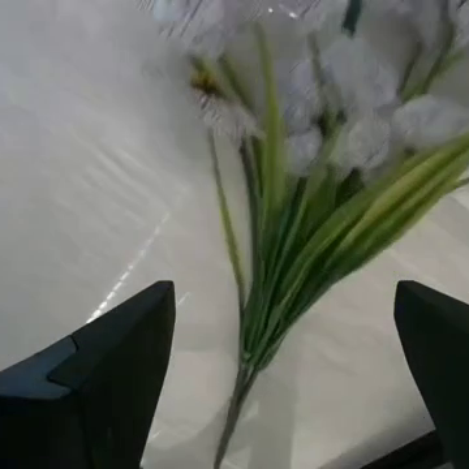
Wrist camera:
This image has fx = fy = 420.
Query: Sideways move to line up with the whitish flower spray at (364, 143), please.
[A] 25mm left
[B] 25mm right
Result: B
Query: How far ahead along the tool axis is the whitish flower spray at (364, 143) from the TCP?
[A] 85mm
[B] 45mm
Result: B
